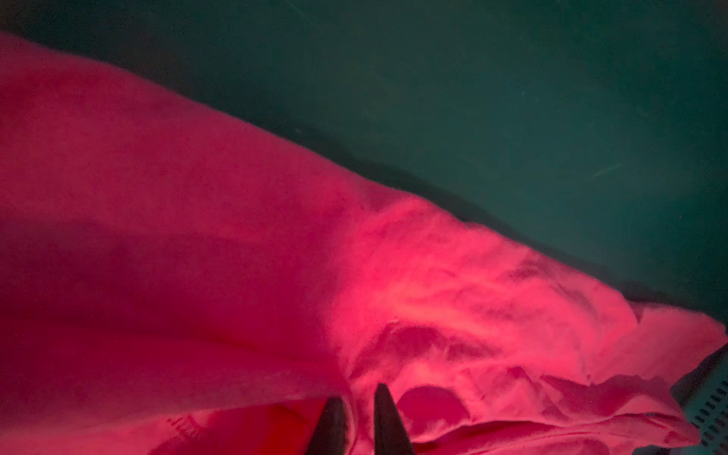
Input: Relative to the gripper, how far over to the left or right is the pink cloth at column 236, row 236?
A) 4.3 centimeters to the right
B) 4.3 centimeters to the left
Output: B
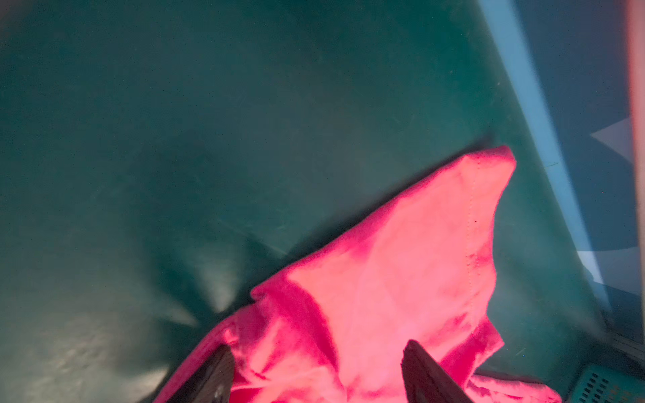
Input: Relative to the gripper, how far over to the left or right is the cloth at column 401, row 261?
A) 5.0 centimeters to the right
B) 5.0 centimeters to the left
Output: A
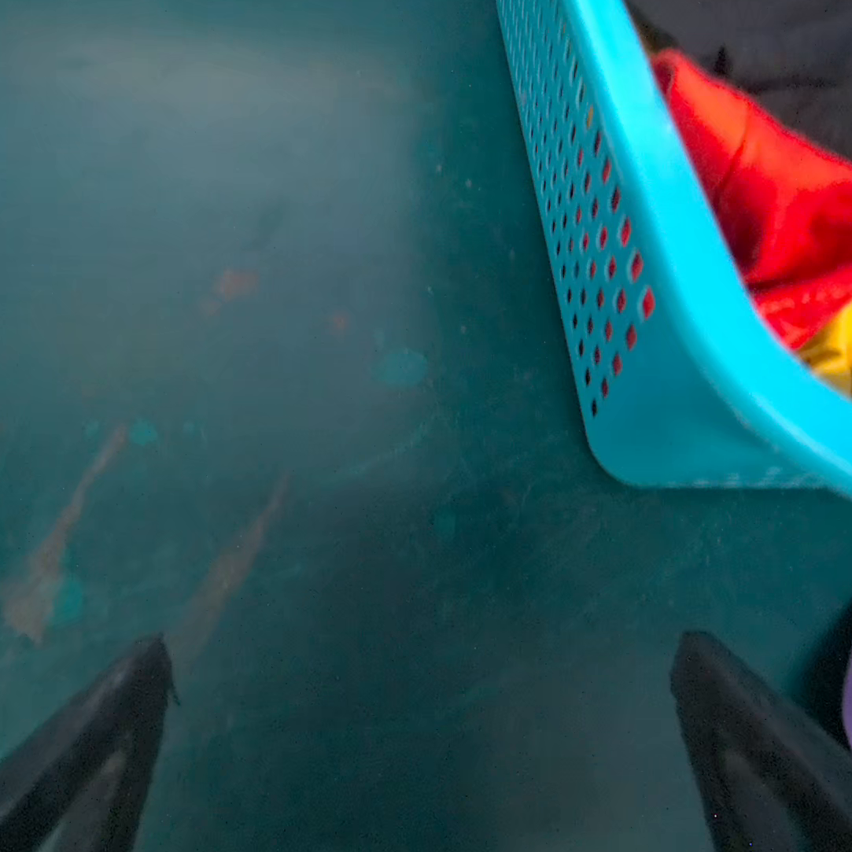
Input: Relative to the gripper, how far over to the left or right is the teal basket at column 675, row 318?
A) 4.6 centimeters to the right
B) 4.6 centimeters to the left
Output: A
